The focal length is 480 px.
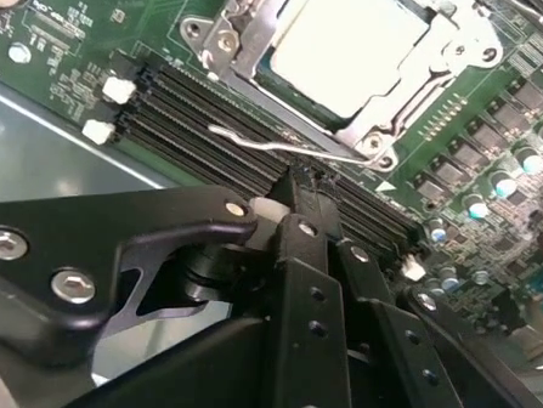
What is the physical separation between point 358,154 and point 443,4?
6.4cm

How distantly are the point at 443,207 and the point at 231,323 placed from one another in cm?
15.8

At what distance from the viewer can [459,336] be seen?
108mm

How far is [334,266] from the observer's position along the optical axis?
11.9 centimetres

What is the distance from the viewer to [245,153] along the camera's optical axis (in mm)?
204

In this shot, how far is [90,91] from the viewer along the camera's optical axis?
19.5 cm

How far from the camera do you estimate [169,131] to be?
19.8 cm

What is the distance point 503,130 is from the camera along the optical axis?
193 millimetres

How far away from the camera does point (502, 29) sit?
172 mm

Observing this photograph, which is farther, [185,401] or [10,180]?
[10,180]

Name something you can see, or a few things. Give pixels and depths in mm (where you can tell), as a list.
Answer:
- chip (351, 34): 169 mm
- thin wire lever (275, 146)
- cover (249, 23): 171 mm

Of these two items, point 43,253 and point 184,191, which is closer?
point 43,253

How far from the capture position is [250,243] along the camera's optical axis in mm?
112

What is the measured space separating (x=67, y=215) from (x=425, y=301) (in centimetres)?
8.2

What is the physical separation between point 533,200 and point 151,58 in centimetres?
17.2

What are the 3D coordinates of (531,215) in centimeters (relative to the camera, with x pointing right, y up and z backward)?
(11.7, -0.5, -21.6)

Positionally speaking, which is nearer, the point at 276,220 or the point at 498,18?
the point at 276,220

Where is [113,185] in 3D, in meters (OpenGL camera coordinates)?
(-0.065, 0.008, -0.199)
